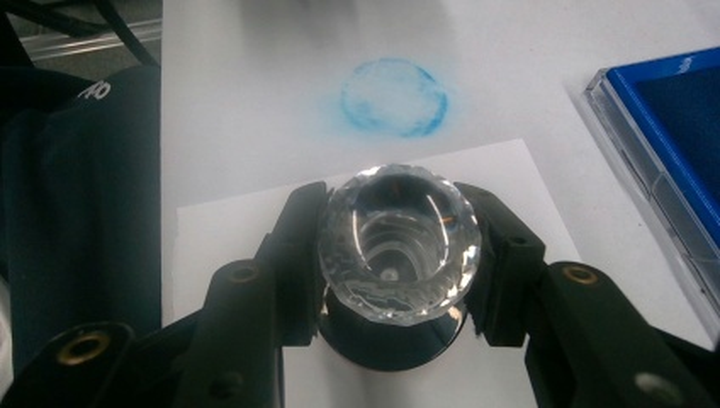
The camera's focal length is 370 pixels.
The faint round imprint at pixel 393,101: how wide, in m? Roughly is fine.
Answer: 0.05m
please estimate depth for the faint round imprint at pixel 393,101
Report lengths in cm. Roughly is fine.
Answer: 17cm
